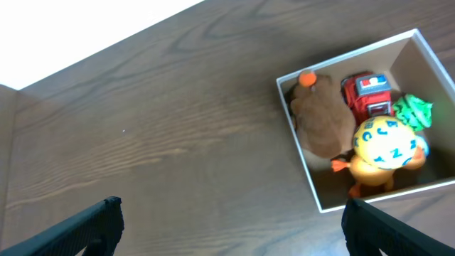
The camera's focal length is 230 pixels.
1. If the end effector travels 70cm straight along where it's pointed, does it stop short of the box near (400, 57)? Reply YES or NO.
NO
2. Align with the box: left or right?
right
3. Looking down the gripper's axis, how far ahead of the tips is the ball near (384, 141)? In centimeters, please. A rough figure will do.
16
4. find the forward offset of the small round green plastic toy near (413, 109) from the fingertips along the gripper's axis
In centimeters, please. A rough figure will do.
20
